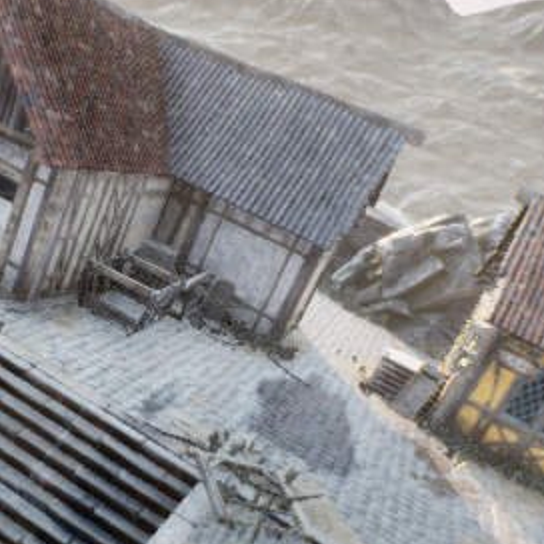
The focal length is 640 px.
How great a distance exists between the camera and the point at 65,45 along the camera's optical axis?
12.5m

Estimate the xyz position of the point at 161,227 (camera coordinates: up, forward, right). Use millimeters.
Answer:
(1157, 16903, -3021)

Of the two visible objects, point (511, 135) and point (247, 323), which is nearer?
point (247, 323)

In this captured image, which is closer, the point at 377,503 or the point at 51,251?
the point at 377,503

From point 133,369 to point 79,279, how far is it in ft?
10.6

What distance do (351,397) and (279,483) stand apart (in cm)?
599

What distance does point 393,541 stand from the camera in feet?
33.8

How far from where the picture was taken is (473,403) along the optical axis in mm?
15861

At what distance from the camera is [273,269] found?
16322mm

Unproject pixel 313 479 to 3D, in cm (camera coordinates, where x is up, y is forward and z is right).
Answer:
(-356, 1097, 64)

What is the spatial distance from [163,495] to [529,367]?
30.3 ft

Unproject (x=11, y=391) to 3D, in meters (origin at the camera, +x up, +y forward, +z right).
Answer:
(-1.92, 9.61, -4.19)

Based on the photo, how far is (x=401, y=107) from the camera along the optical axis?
8363cm

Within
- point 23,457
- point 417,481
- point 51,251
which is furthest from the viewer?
point 417,481

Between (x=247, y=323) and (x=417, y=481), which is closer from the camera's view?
(x=417, y=481)

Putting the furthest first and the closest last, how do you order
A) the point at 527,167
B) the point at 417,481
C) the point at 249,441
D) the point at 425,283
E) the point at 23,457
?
the point at 527,167 > the point at 425,283 > the point at 417,481 > the point at 249,441 > the point at 23,457

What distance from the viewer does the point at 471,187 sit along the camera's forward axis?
69.9 metres

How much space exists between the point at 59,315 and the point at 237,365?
4152 millimetres

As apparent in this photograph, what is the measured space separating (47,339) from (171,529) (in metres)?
4.82

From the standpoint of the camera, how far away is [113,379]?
35.9 ft

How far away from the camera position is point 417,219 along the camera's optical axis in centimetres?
5662

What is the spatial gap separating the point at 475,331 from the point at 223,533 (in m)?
7.94

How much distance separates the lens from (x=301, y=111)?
16.9 metres
